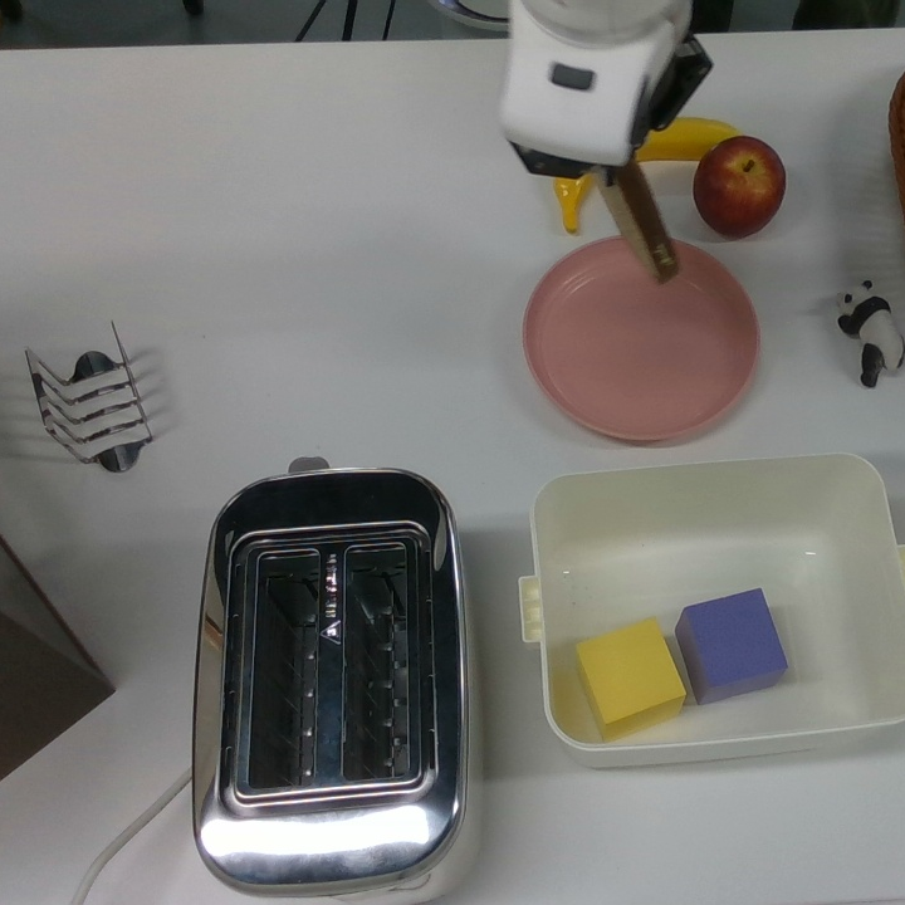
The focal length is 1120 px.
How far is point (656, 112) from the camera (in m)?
0.702
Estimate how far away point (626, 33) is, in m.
0.520
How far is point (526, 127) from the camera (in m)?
0.539
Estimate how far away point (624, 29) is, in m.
0.514
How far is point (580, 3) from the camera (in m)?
0.499
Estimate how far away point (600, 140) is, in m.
0.535
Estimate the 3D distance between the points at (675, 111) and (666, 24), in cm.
16.8
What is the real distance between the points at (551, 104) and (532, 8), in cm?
4.4
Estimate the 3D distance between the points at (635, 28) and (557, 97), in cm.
4.9
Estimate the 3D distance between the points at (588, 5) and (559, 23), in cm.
2.1
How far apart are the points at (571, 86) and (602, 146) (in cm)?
3.2
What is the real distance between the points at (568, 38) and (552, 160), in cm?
14.7
